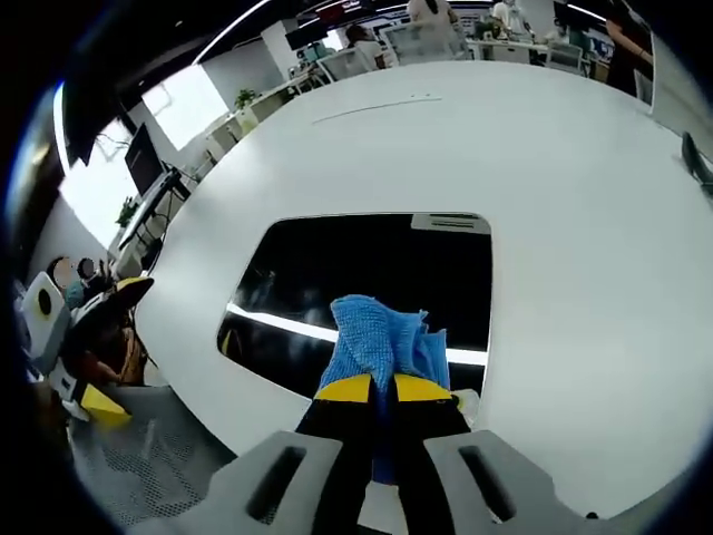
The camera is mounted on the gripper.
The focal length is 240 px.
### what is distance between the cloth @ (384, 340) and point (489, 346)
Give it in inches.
about 2.5 inches

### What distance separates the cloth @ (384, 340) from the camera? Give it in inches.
about 4.3 inches

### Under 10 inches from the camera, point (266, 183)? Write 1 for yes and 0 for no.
0

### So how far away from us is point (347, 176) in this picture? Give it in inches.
about 10.7 inches

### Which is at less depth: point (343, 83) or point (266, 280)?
point (266, 280)

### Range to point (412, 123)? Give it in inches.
about 12.4 inches

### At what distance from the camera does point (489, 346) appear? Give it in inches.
about 4.7 inches

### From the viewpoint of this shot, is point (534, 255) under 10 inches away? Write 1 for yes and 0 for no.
1

